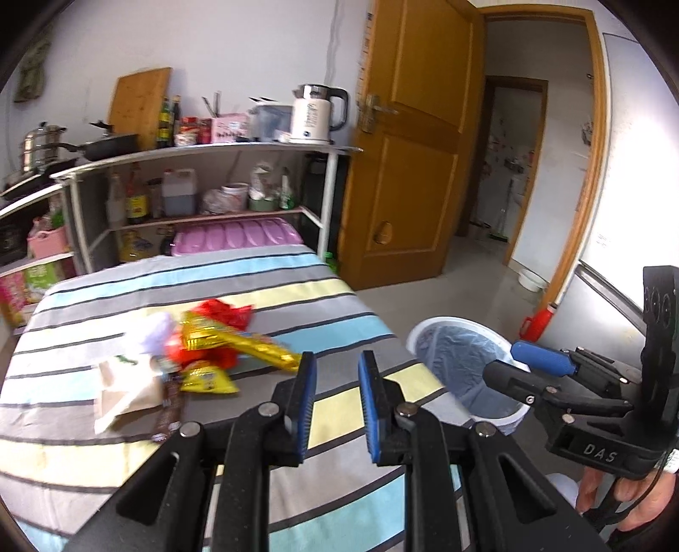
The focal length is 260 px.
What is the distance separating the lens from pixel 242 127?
83.5 centimetres

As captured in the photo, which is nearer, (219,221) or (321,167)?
(219,221)

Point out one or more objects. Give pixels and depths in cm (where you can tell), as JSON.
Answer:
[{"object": "orange-brown wooden door", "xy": [408, 149], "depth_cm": 107.6}, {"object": "white kettle", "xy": [312, 113], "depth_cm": 76.4}, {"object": "metal shelf rack", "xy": [212, 149], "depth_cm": 71.4}, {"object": "floor", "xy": [471, 272], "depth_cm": 190.7}, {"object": "pale wall", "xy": [238, 47]}]

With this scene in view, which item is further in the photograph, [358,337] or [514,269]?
[514,269]

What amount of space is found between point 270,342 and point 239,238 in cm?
89.8

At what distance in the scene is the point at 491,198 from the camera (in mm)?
2850

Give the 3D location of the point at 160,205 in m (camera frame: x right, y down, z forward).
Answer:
(-0.810, -0.395, 0.961)

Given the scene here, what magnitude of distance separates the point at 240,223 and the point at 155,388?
111.7cm

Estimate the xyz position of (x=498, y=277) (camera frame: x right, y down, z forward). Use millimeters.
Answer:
(1397, -123, 1939)

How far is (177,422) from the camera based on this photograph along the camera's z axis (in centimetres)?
18.1

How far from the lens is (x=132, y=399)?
16.4 cm

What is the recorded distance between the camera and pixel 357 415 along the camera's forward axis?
0.230 m

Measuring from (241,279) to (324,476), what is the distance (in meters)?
0.322

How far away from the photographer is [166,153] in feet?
2.109

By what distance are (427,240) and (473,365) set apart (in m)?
1.118

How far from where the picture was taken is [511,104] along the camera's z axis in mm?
2004

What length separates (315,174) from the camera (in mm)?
1220

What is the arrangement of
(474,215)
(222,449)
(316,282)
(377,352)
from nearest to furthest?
(222,449), (377,352), (316,282), (474,215)
